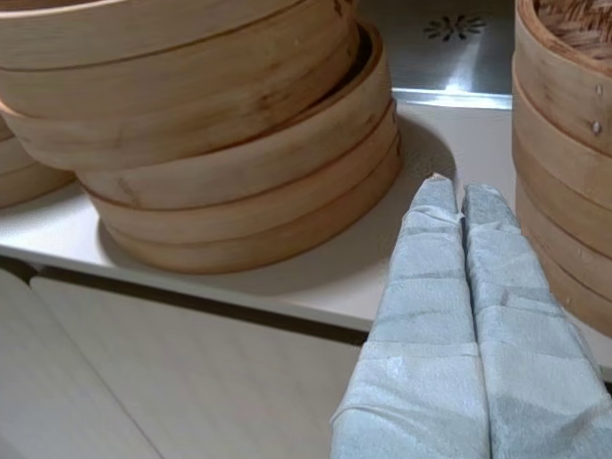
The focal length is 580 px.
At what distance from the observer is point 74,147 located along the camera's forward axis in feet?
1.212

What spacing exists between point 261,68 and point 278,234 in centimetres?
11.3

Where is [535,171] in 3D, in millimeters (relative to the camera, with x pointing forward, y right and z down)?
(292, 121, -31)

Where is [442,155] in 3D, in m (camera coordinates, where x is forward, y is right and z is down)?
(0.477, 0.115, -0.062)

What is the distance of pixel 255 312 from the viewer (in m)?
0.409

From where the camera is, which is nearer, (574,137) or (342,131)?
(574,137)

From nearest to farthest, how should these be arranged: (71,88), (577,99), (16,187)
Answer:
(577,99), (71,88), (16,187)

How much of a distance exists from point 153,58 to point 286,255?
156 mm

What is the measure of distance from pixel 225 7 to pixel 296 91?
0.065 meters

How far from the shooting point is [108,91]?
333 millimetres

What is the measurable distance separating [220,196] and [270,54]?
0.092 meters

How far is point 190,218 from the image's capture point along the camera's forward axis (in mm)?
381

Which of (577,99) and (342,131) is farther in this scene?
(342,131)

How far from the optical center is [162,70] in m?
0.321

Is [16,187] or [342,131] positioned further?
[16,187]

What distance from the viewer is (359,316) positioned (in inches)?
14.28

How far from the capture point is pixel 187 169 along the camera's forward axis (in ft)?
1.174

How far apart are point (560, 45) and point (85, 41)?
0.236 metres

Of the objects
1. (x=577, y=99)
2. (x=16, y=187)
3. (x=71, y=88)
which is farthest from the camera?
(x=16, y=187)

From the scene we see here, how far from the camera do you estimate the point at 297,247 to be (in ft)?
1.332

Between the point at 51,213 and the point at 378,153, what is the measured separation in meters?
0.301

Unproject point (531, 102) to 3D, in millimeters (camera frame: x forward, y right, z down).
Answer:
(287, 117, -67)

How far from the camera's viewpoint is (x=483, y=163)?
1.495 feet
